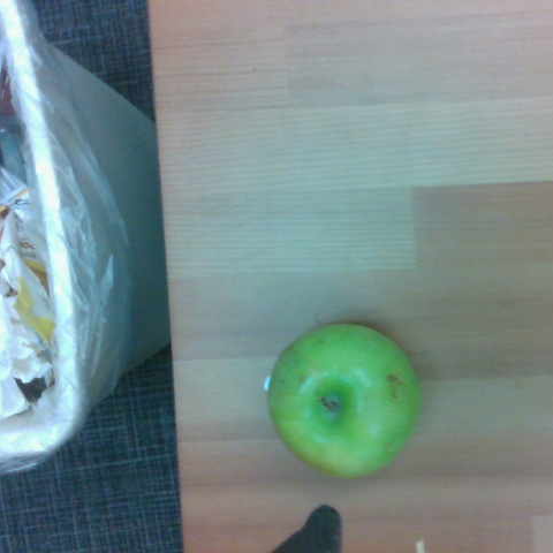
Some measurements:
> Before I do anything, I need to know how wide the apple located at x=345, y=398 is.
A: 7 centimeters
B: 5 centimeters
A
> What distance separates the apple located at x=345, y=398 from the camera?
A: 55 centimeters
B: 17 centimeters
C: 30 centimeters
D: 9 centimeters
C
